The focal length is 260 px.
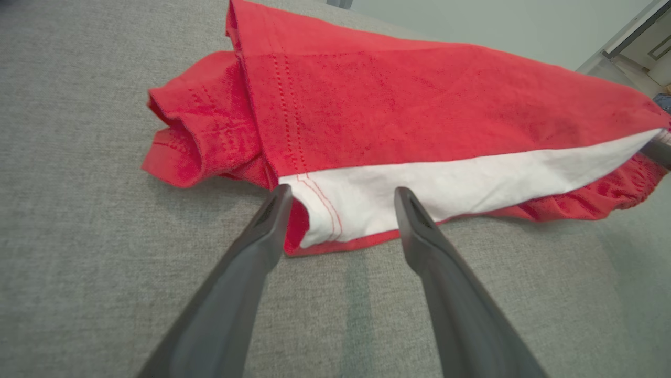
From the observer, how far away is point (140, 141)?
120 millimetres

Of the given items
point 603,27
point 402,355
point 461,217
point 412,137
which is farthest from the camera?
point 603,27

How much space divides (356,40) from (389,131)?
0.162ft

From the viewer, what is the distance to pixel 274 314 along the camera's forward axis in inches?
4.07

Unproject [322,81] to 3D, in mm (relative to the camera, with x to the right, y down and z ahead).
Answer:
(-6, -45, 116)

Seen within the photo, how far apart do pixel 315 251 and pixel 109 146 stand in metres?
0.11

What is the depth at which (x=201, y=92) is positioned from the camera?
0.10 metres

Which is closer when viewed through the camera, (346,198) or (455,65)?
(346,198)

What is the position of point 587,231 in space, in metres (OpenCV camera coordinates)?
(0.210, 0.042, 0.204)

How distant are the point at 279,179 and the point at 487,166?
11.7cm

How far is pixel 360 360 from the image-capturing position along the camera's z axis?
10.6cm

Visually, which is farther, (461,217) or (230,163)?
(461,217)

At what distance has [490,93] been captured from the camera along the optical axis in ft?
0.50

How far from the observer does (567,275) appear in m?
0.17

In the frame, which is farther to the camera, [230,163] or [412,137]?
[412,137]

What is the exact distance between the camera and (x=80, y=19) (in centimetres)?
15.0

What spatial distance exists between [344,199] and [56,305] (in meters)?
0.11

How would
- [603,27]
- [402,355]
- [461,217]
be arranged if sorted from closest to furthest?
[402,355], [461,217], [603,27]

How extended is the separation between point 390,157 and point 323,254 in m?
0.06

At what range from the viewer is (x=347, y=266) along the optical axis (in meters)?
0.12

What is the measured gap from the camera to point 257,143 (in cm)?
10.9

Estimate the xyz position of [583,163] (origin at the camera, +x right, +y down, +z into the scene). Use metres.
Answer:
(0.157, -0.011, 0.156)

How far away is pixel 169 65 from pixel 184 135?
0.08 meters
